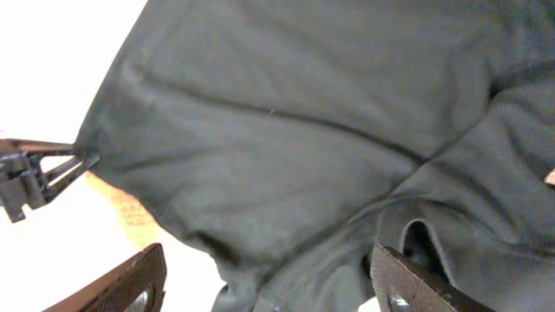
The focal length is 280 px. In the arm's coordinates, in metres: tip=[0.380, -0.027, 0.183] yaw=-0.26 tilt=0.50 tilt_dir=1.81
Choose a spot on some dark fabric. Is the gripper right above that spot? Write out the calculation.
Dark fabric: pixel (303, 125)
Going straight down, the gripper lands at: (324, 191)
Offset right in the image ≈ -0.022 m
Offset up in the image ≈ 0.067 m
Image right, in the arm's axes = (cos(yaw), sin(yaw)) = (cos(-0.26), sin(-0.26)) = (0.966, -0.257)
Image up, in the arm's axes = (-sin(yaw), cos(yaw)) = (0.257, 0.966)
Move = offset right × image right + offset up × image up = -0.022 × (0.966, -0.257) + 0.067 × (0.257, 0.966) = (-0.004, 0.070) m
Goal = tip + move = (0.380, -0.027) + (-0.004, 0.070) = (0.376, 0.043) m
Length of the move = √((-0.004)² + 0.070²) = 0.070 m
Lined up (within 0.02 m)? 0.070 ≥ 0.02, so no
